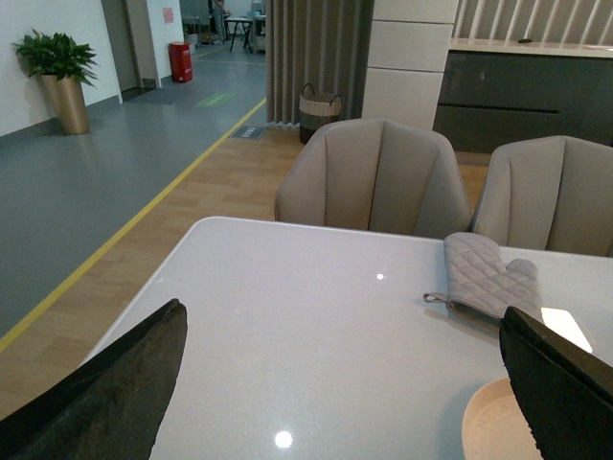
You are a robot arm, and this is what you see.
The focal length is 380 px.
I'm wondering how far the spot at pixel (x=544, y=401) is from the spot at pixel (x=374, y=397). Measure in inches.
16.8 in
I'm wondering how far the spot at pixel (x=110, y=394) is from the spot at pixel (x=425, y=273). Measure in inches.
27.0 in
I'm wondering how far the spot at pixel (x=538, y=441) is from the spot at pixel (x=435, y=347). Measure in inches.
19.4 in
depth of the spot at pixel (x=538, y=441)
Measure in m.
0.086 m
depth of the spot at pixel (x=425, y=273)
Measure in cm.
70.3 cm
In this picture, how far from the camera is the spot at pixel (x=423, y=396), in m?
0.478 m
